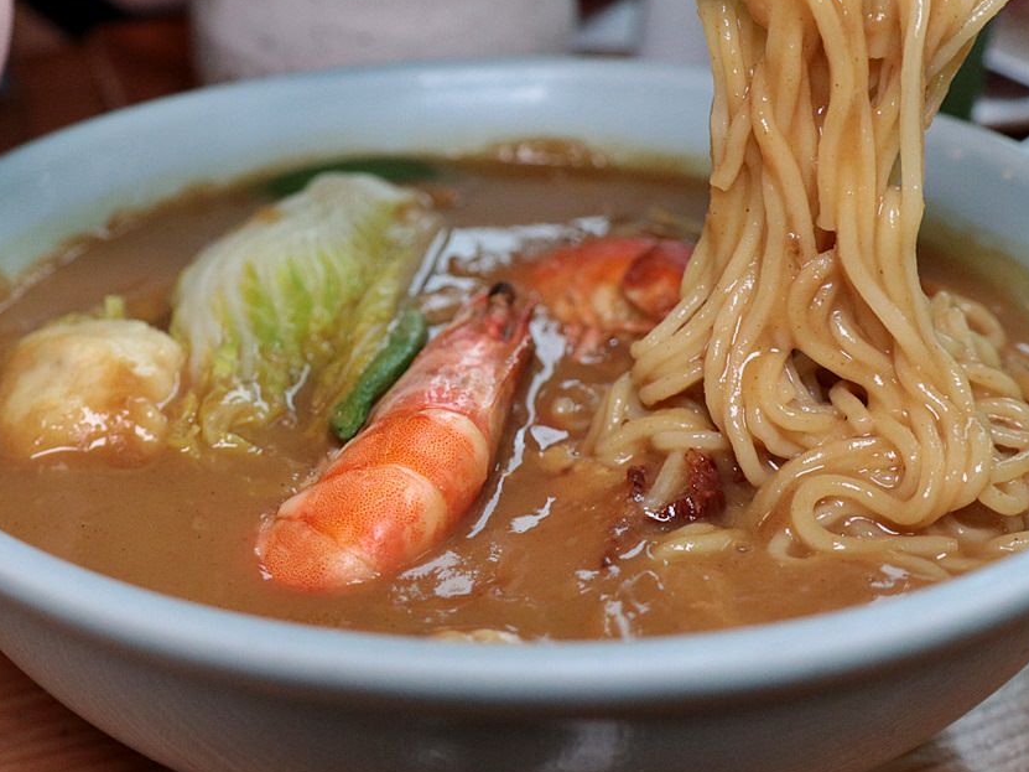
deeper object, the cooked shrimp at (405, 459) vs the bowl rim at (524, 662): the cooked shrimp
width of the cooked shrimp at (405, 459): 2.1 cm
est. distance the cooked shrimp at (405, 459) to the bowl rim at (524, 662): 7.7 cm
